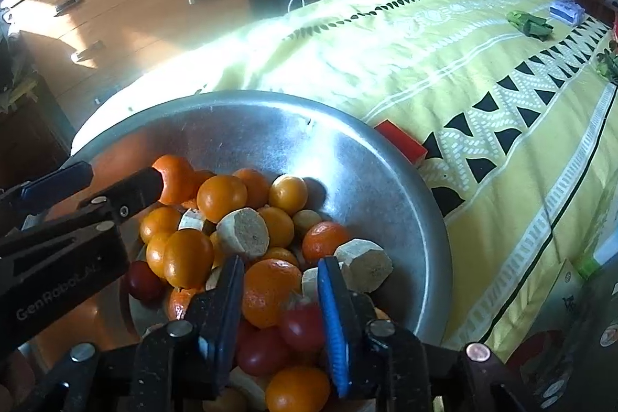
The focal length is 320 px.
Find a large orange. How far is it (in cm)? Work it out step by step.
Position in the image: (270, 282)
Edge pixels: (270, 326), (272, 259)
Size in the image = √((272 - 270)² + (326 - 259)²) = 67 px
Real size ≈ 3.8 cm
Distance = focal length × real size / size in the image = 320 × 3.8 / 67 = 18.1 cm
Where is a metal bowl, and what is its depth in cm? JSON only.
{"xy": [360, 180], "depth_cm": 23.9}
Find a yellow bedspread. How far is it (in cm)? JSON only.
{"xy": [523, 132], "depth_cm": 29.1}
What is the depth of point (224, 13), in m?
1.021
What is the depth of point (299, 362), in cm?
15.4
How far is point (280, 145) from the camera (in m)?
0.274
